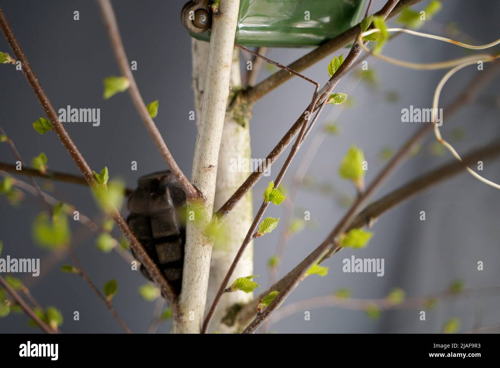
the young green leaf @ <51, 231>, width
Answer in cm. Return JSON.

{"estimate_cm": 1.7}

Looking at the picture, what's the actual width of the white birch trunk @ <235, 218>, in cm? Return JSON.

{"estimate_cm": 2.9}

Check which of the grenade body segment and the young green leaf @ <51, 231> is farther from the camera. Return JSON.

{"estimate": "grenade body segment"}

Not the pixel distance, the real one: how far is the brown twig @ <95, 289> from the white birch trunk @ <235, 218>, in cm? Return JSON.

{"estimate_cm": 11.5}

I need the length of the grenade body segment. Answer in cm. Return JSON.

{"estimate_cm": 8.3}

